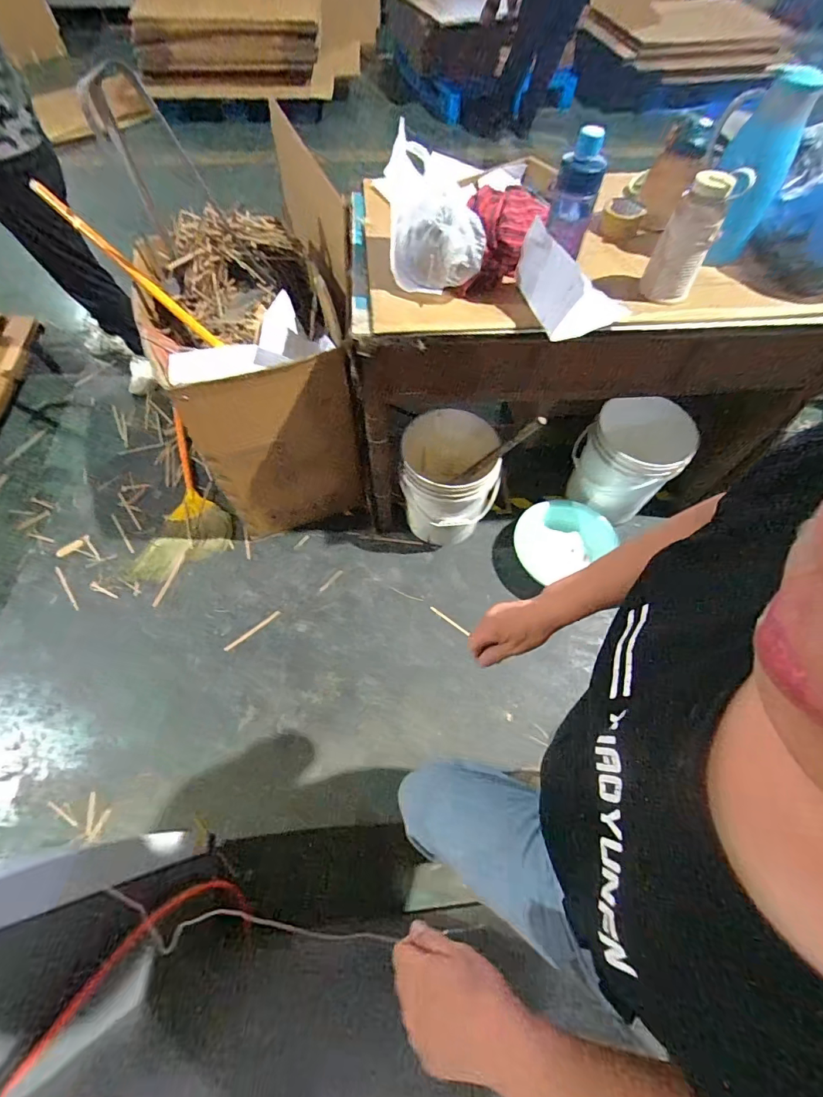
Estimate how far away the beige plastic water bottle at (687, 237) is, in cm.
99.0
